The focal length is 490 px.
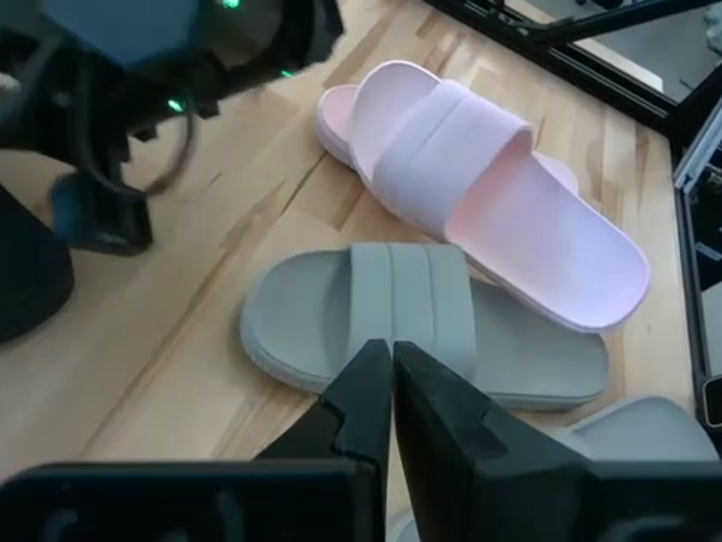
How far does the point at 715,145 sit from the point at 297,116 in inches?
21.65

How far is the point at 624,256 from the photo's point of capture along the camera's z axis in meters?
0.361

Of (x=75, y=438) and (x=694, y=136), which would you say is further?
(x=694, y=136)

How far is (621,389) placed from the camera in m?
0.403

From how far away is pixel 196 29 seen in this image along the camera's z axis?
0.611ft

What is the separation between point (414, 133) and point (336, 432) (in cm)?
30.0

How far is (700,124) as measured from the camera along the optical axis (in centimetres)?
66.6

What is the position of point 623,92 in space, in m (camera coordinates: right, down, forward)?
(0.373, -0.254, 0.703)

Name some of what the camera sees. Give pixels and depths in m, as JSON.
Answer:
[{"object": "grey-green slide", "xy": [418, 315], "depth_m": 0.289}]

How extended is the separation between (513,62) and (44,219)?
0.616 meters

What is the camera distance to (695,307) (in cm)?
50.1

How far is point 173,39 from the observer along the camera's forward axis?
0.180 m

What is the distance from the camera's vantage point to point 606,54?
2.447 ft

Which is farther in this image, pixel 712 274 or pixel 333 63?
pixel 712 274

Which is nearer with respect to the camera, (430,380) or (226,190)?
(430,380)

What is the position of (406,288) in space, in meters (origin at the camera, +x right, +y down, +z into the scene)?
(0.027, 0.011, 0.298)

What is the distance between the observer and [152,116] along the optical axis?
0.260 m

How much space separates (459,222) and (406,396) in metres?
0.280
